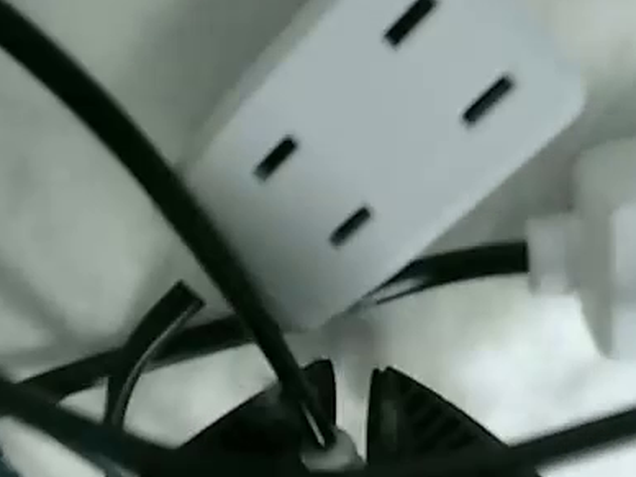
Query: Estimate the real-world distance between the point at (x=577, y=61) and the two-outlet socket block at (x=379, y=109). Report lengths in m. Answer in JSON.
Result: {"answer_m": 0.037}
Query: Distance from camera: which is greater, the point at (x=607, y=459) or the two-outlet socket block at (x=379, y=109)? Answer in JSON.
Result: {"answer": "point at (x=607, y=459)"}
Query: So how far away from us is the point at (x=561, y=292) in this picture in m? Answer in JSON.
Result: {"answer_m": 0.112}
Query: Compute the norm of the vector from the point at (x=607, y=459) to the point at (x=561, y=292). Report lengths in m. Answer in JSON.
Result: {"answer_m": 0.045}
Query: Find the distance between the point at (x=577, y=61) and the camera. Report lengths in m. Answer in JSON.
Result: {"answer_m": 0.109}
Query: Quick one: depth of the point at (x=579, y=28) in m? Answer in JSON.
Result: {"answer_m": 0.107}
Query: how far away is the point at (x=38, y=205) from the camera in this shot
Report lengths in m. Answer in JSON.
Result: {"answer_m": 0.125}
